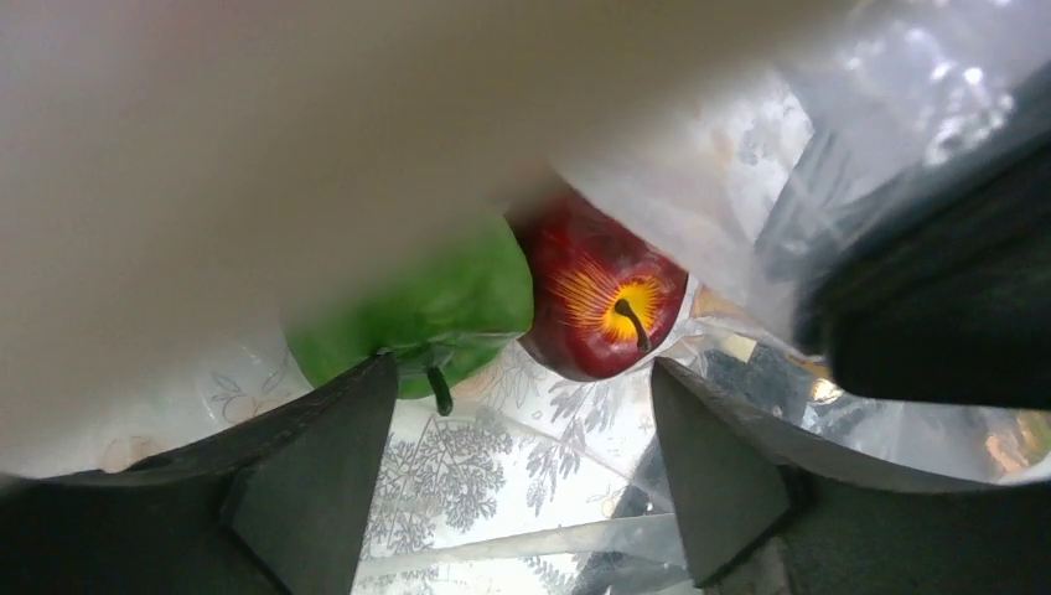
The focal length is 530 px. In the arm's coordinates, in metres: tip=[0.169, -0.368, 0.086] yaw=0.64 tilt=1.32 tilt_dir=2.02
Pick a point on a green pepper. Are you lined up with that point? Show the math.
Green pepper: at (443, 316)
Where the gripper would land if it went straight down: (406, 410)
Gap right in the image ≈ -0.023 m (measured in the arm's xy plane; from this camera angle, the point appears right of the landing spot)
Gap up in the image ≈ 0.012 m
Image right, in the arm's axes = (cos(yaw), sin(yaw)) = (cos(0.64), sin(0.64)) = (0.802, 0.597)
Image up, in the arm's axes = (-sin(yaw), cos(yaw)) = (-0.597, 0.802)
Move = gap right · image right + gap up · image up = -0.023 · (0.802, 0.597) + 0.012 · (-0.597, 0.802) = (-0.026, -0.004) m
Target = tip + move = (0.169, -0.368) + (-0.026, -0.004) = (0.143, -0.372) m
Distance to move = √((-0.026)² + (-0.004)²) = 0.026 m
Lined up (within 0.02 m)? 0.026 ≥ 0.02, so no
